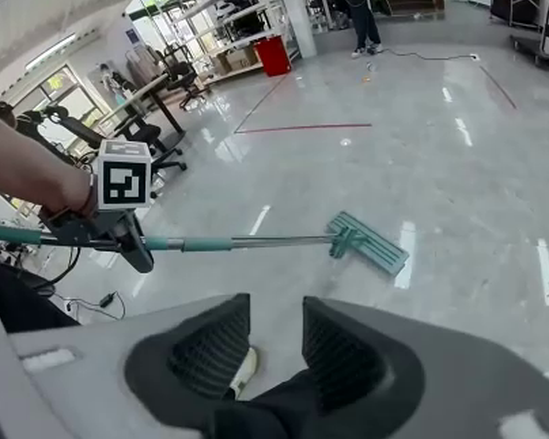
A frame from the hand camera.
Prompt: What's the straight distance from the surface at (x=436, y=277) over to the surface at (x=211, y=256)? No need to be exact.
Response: about 99 cm

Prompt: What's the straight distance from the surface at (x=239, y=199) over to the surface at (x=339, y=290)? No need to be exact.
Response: about 74 cm

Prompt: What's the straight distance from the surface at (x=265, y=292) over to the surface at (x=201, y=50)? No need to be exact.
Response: about 437 cm

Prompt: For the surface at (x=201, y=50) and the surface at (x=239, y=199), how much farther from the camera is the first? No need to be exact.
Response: about 186 cm

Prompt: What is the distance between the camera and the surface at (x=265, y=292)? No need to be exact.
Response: about 82 cm

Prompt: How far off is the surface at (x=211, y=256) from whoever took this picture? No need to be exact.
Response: about 102 cm

